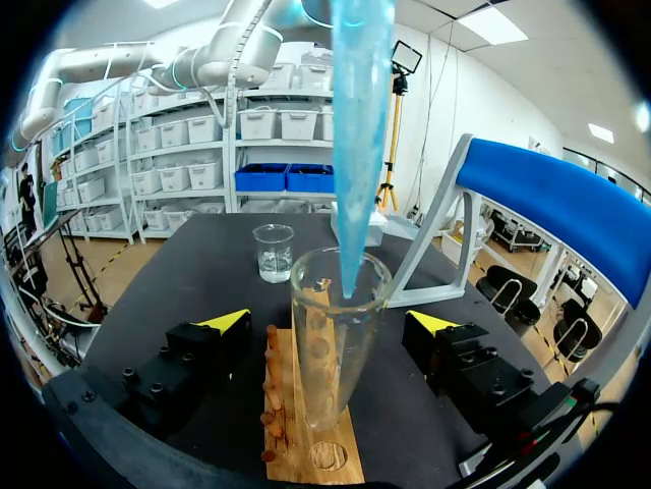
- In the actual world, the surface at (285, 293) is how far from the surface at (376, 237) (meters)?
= 0.253
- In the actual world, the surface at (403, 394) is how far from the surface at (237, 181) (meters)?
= 1.732
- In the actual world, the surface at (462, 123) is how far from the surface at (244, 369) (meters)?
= 3.115
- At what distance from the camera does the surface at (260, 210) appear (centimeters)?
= 191.6
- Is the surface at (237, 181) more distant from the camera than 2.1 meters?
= No.
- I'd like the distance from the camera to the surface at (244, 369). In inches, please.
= 7.9
